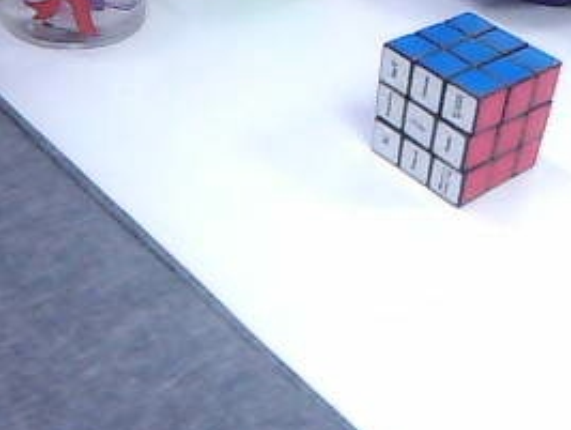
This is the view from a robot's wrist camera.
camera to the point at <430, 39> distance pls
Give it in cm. 42.8 cm
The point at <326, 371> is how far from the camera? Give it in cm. 34.4 cm
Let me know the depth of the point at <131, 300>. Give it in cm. 33.9 cm
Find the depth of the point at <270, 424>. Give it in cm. 29.5 cm
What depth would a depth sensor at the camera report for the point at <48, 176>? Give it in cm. 39.5 cm
